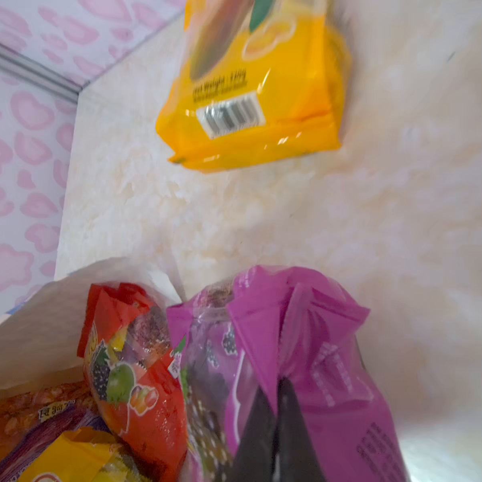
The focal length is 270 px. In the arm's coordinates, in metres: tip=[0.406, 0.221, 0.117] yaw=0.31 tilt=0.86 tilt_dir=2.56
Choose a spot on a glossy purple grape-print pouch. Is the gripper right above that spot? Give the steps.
Glossy purple grape-print pouch: pixel (307, 325)
Spot straight below the gripper: (366, 344)
Gap right in the picture ≈ 0.009 m, after correcting for the viewing angle (in raw pixels, the point is left of the landing spot)
Gap up in the picture ≈ 0.022 m
Picture right, in the arm's axes = (cos(yaw), sin(yaw)) = (cos(0.31), sin(0.31)) = (0.952, 0.305)
Picture up, in the arm's axes = (-sin(yaw), cos(yaw)) = (-0.305, 0.952)
Move = gap right × picture right + gap up × picture up = 0.009 × (0.952, 0.305) + 0.022 × (-0.305, 0.952) = (0.002, 0.024) m
New position = tip + move = (0.406, 0.221) + (0.002, 0.024) = (0.408, 0.245) m
Distance to move = √(0.002² + 0.024²) = 0.024 m
Lined up (within 0.02 m)? 0.024 ≥ 0.02, so no
